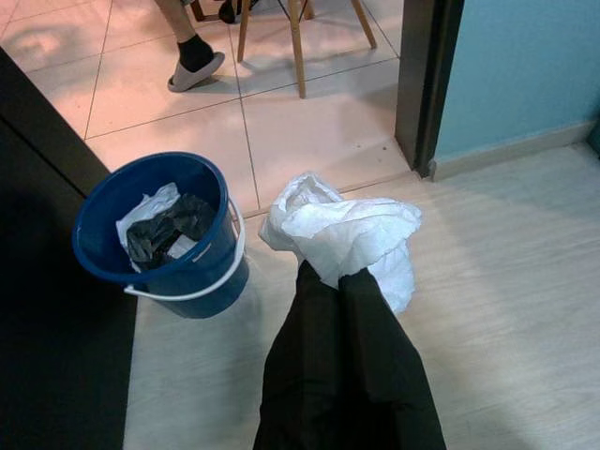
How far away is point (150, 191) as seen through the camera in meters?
0.809

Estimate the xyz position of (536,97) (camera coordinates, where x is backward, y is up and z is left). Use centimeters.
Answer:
(-82.5, 28.0, -50.9)

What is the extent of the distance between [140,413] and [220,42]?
4.295 ft

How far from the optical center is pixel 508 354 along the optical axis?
73.0 cm

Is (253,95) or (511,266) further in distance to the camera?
(253,95)

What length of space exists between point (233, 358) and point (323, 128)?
0.697 m

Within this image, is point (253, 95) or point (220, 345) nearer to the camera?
point (220, 345)

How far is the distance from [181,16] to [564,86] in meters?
1.061

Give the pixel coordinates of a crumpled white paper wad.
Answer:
[345, 234]

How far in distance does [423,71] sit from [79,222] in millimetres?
728

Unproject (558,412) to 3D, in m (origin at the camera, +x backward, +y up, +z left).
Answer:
(-0.665, -0.325, -0.445)

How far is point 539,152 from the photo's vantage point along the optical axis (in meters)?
0.975

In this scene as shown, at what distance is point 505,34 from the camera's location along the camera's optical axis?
0.683 m

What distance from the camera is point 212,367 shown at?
2.626 feet

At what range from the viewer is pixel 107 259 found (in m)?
0.710

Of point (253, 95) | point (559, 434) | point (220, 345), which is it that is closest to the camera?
point (559, 434)

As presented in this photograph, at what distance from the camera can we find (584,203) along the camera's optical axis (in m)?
0.880

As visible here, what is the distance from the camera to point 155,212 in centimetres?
76.7
